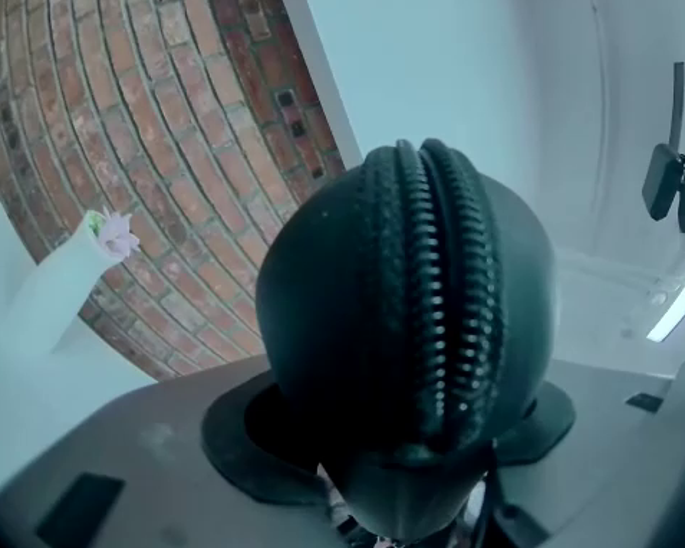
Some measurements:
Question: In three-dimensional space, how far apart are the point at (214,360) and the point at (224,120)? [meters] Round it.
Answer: 0.58 m

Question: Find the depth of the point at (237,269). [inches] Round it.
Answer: 20 in

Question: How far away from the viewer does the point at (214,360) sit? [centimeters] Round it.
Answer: 57 cm

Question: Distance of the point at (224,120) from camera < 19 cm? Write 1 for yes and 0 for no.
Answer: 0

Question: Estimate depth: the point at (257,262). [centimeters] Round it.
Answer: 54 cm

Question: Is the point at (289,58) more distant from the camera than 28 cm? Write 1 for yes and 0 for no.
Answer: 1

